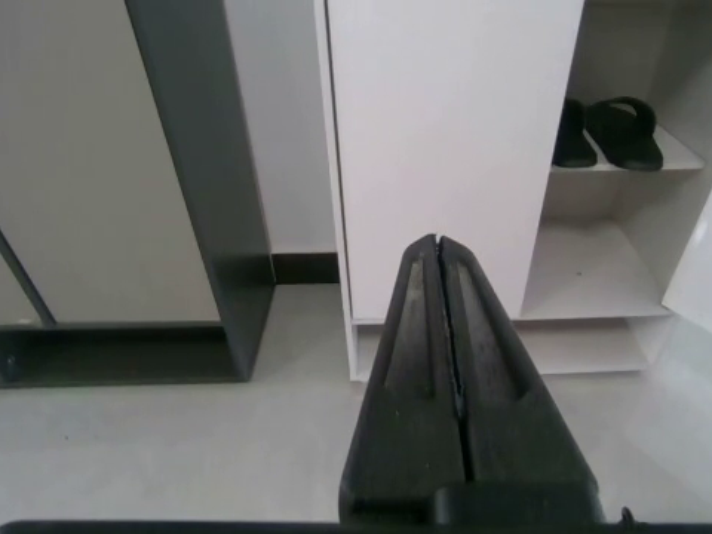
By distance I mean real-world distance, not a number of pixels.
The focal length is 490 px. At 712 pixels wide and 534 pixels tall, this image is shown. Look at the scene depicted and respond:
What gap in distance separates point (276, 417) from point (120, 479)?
8.71 inches

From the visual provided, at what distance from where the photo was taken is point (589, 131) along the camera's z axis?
72.3 cm

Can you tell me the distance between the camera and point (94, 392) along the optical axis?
2.721 feet

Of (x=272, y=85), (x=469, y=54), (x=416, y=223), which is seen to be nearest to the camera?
(x=469, y=54)

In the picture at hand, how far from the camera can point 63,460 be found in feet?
2.438

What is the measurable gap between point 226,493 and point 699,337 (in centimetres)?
79.0

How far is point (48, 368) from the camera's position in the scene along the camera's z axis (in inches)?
33.09

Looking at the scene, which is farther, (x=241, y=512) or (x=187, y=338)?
(x=187, y=338)

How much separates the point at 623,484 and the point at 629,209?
447mm

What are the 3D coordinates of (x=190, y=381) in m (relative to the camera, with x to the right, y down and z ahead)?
(-0.265, 0.184, 0.819)

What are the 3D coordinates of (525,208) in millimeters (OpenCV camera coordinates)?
(204, -71, 592)

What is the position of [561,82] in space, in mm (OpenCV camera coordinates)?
(210, -190, 502)

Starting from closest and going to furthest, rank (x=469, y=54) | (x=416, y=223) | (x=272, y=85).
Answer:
(x=469, y=54) < (x=416, y=223) < (x=272, y=85)

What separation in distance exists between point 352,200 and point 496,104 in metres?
0.195

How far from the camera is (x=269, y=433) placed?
752mm

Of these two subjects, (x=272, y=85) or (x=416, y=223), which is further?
(x=272, y=85)

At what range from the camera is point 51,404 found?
0.816 metres

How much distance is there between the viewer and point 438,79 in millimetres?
509

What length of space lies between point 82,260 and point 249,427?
32.8cm

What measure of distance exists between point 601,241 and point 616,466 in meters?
0.369

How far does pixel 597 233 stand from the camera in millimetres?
853

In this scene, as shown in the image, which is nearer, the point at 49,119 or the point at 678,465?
the point at 49,119

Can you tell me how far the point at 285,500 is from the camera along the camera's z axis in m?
0.684
